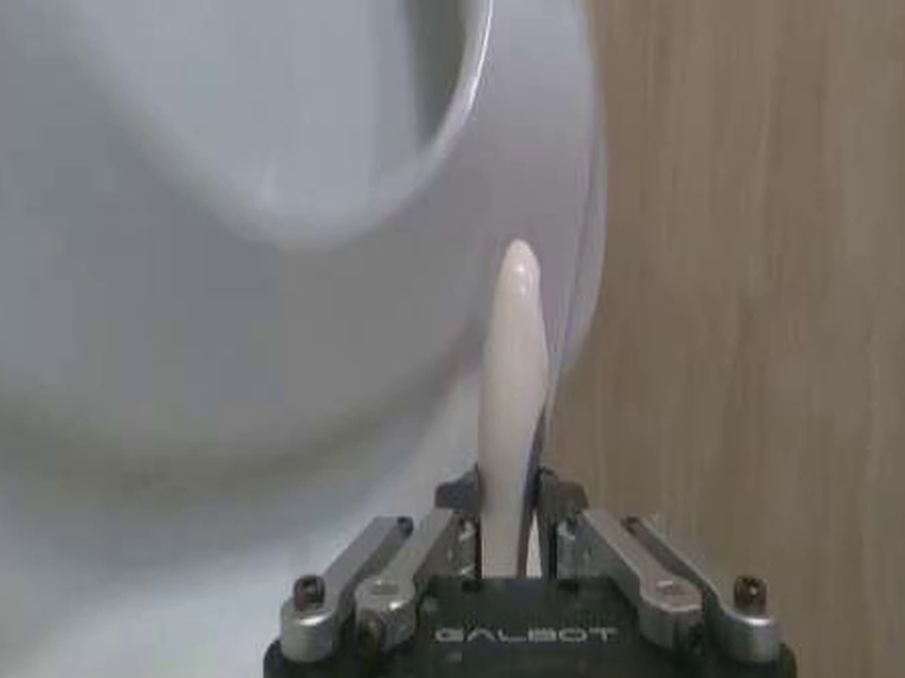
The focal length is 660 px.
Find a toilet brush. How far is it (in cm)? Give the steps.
Position in the image: (515, 379)
Edge pixels: (481, 406), (546, 410)
Apparent span = sqrt((546 - 481)^2 + (410 - 406)^2) = 65 px
Actual span ≈ 1.9 cm
Distance = focal length * actual span / apparent span = 660 * 1.9 / 65 = 19.3 cm
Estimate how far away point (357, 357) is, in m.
0.269
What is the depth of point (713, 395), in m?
0.649
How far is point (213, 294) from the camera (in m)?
0.221
